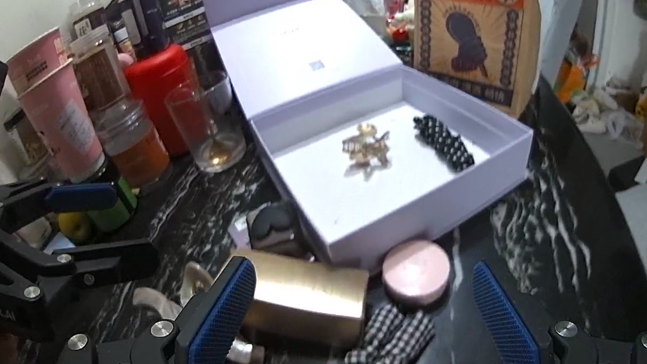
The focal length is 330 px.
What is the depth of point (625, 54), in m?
1.473
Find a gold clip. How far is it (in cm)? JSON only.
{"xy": [365, 144], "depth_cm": 35.1}
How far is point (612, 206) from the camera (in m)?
0.268
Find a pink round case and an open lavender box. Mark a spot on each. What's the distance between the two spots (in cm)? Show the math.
Pink round case: at (417, 273), depth ≈ 22.8 cm
Open lavender box: at (525, 138), depth ≈ 28.0 cm
Difference across the image ≈ 15.3 cm
Depth difference = 28.0 - 22.8 = 5.2 cm
Distance = sqrt(difference across the image^2 + depth difference^2) = sqrt(15.3^2 + 5.2^2) = 16.2 cm
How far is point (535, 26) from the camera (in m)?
0.329
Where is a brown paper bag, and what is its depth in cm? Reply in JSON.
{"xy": [471, 18], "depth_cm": 35.2}
